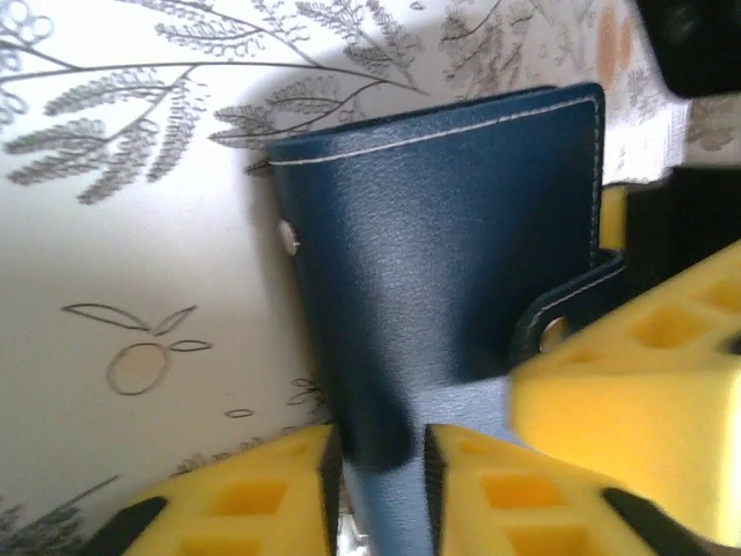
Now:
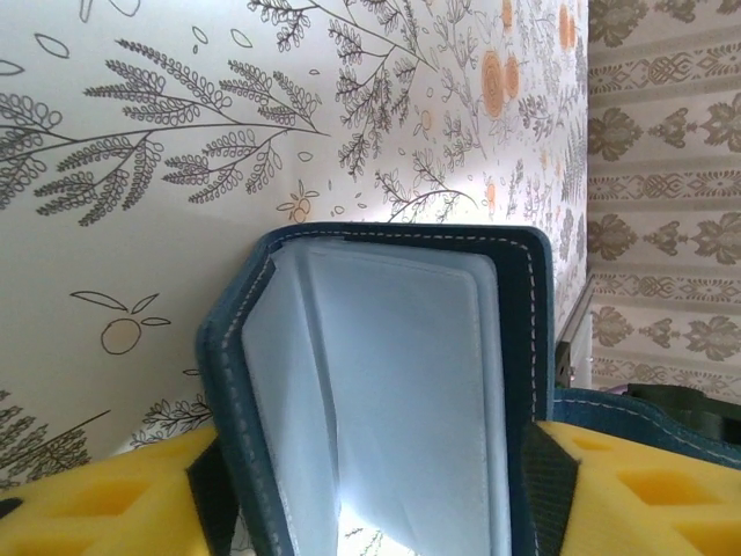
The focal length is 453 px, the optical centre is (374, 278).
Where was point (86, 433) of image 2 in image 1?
[81, 511]
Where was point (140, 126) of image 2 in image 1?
[179, 56]
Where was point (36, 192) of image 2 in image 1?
[8, 147]
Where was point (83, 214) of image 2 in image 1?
[86, 186]
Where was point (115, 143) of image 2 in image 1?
[139, 77]
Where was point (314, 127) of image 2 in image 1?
[411, 83]
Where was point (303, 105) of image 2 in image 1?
[400, 51]
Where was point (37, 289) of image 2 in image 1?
[8, 300]
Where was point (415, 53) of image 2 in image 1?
[530, 0]
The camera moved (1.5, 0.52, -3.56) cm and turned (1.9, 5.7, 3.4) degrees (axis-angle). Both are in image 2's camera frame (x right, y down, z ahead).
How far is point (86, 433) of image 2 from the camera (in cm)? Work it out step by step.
Match in image 1: (81, 511)
Lens distortion: small
With the camera's turn undone = (81, 511) rotated by (-1.9, -5.7, -3.4) degrees = (22, 569)
Shift in y = 569 - 433 = 136 px
Pixels from centre = 569 - 278 = 291 px
Depth = (focal length * move down - pixels from centre * move ahead) / shift = (453 * 0.52 - 291 * (-3.56)) / 136 = (235.56 - (-1035.96)) / 136 = 1271.52 / 136 = 9.3 cm
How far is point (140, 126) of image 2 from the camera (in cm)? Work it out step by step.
Match in image 1: (179, 56)
Lens distortion: small
With the camera's turn undone = (179, 56) rotated by (-1.9, -5.7, -3.4) degrees = (113, 77)
Shift in y = 77 - 126 = -49 px
Pixels from centre = 77 - 278 = -201 px
Depth = (focal length * move down - pixels from centre * move ahead) / shift = (453 * 0.52 - (-201) * (-3.56)) / (-49) = (235.56 - 715.56) / (-49) = -480 / (-49) = 9.8 cm
